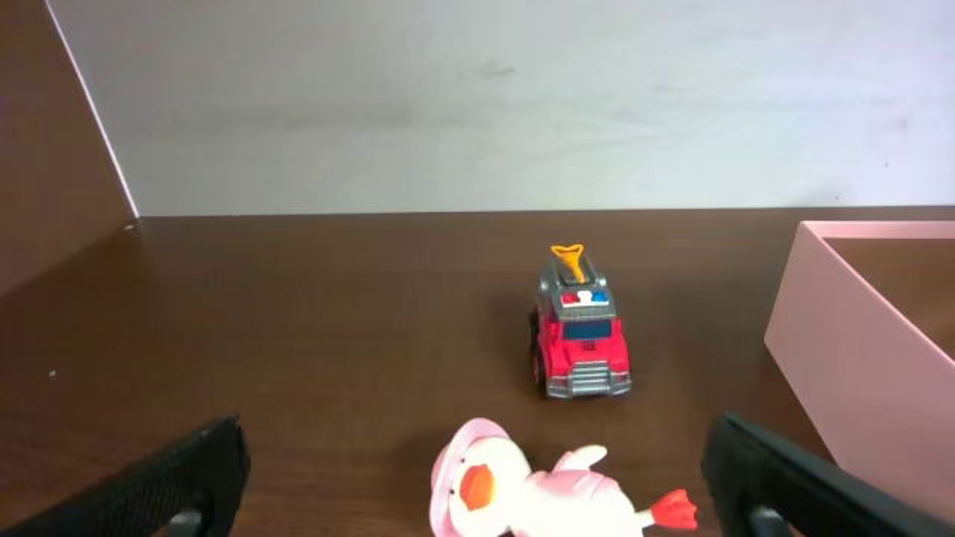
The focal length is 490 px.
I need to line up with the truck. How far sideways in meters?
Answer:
right 0.067 m
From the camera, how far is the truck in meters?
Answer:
around 0.327 m
